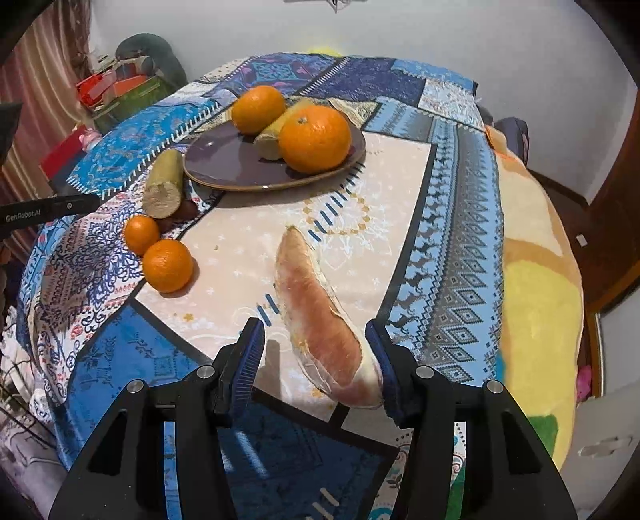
Prompt: Which object has the greater depth, the point at (323, 193) or the point at (498, 300)? Reply in plain English.
Response: The point at (323, 193) is the farther one.

Prompt: which one is more distant the point at (454, 365) or the point at (405, 206)
Reply in plain English.
Response: The point at (405, 206) is more distant.

Prompt: From this vantage point, how far off is the point at (261, 79)? Roughly is fine. Reply in plain English.
Response: Around 39 centimetres.

Prompt: please estimate depth for the point at (433, 227)
Roughly is fine. Reply in plain English.
Response: Roughly 18 centimetres.

